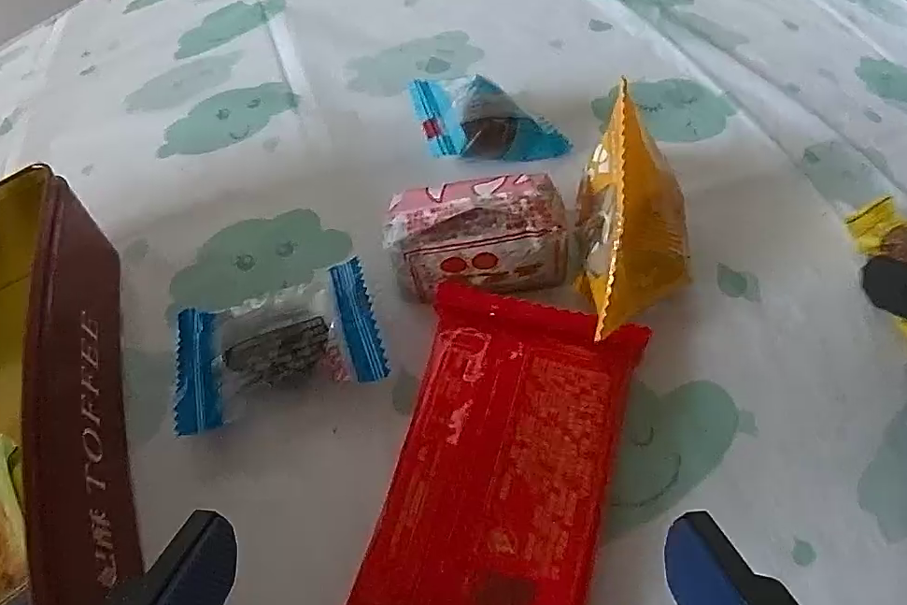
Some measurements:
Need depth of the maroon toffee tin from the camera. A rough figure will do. 5 inches
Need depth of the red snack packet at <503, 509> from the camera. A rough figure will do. 5 inches
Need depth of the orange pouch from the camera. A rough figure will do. 6 inches
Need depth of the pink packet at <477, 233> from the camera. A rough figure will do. 6 inches
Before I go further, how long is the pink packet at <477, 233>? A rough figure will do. 2 inches
